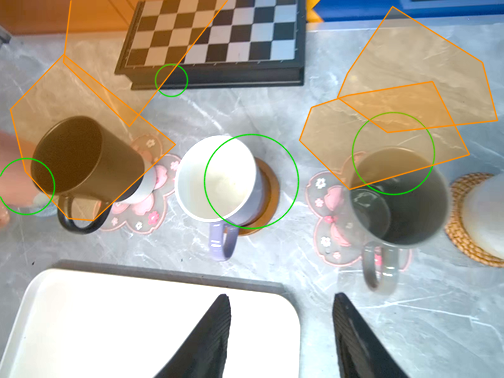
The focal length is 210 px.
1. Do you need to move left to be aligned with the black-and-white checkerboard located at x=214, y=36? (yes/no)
Yes.
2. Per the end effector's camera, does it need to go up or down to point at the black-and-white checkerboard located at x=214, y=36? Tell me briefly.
The answer is up.
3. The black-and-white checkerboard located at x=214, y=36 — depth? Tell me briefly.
35.4 cm from the camera.
